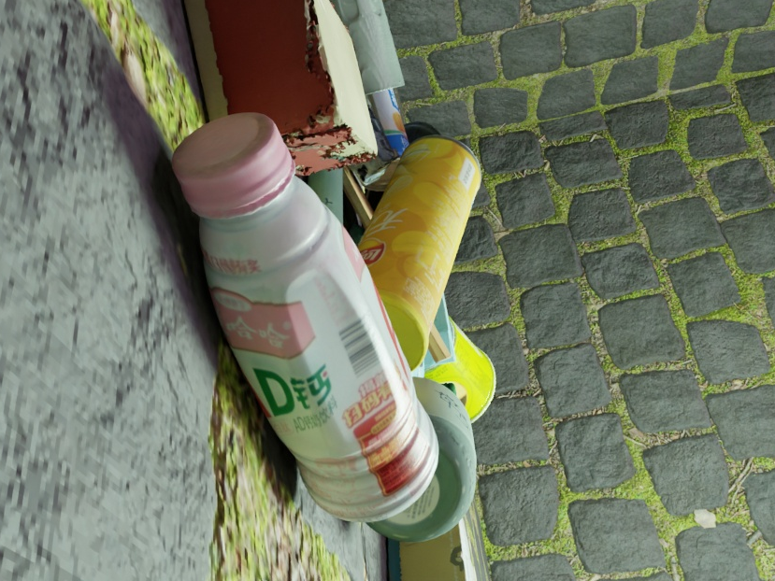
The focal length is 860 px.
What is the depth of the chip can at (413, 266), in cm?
61.5
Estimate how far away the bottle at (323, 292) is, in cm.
36.1
